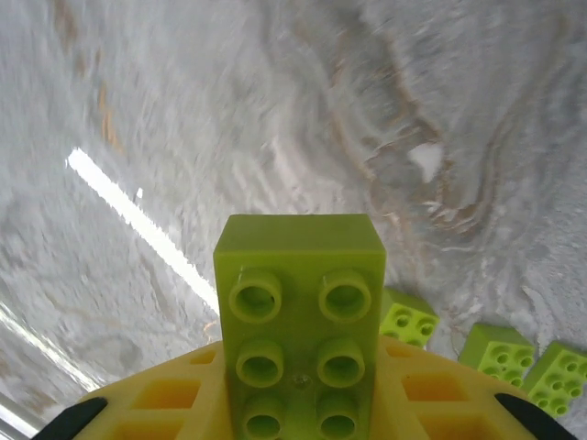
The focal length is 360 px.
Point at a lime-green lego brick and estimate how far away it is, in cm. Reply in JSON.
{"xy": [300, 277], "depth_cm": 6.8}
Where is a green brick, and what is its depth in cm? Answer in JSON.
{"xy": [496, 350], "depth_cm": 21.6}
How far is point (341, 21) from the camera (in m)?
0.172
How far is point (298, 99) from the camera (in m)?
0.182
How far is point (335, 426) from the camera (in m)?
0.079
